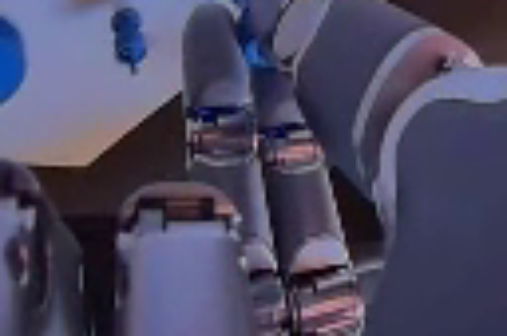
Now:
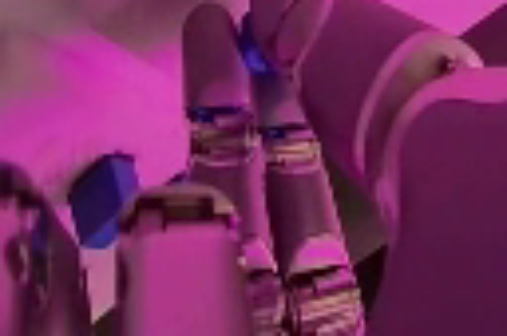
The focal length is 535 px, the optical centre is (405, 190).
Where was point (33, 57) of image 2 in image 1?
out of view
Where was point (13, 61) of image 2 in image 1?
out of view
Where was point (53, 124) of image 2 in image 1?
out of view
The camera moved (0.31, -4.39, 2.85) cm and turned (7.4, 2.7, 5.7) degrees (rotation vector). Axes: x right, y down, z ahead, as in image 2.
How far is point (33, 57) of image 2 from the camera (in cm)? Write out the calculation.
Same point in image 1: out of view, so can't triangulate
Depth by eye ≈ 10.9 cm
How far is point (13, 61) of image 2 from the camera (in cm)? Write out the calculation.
Same point in image 1: out of view, so can't triangulate
Depth by eye ≈ 10.6 cm
